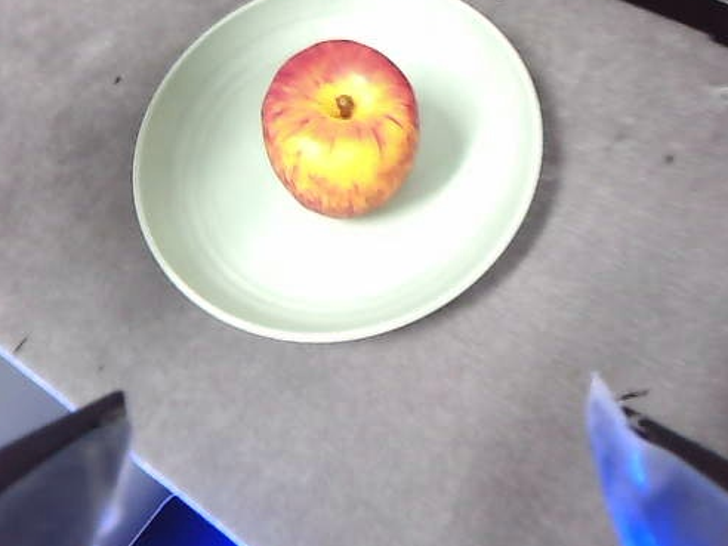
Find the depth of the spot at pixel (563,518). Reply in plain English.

Its depth is about 4.2 inches.

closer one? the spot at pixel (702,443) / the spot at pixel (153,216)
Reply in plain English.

It's the spot at pixel (702,443).

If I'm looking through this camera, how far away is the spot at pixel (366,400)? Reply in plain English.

11.8 inches or so.

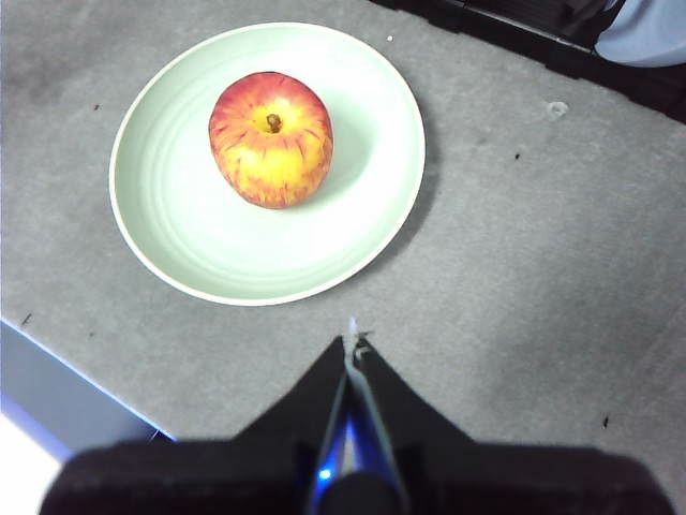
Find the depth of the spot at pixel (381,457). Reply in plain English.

Its depth is about 3.3 inches.

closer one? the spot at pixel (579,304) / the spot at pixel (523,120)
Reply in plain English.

It's the spot at pixel (579,304).

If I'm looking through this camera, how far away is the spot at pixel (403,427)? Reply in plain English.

3.3 inches or so.

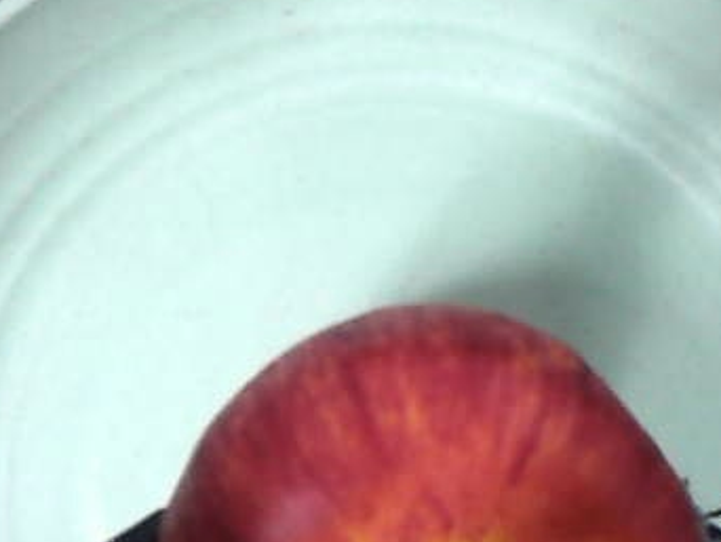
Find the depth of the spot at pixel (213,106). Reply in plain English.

Its depth is about 6.7 inches.

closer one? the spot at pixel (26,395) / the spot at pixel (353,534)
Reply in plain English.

It's the spot at pixel (353,534).

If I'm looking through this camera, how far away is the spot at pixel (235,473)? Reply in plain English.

3.9 inches or so.

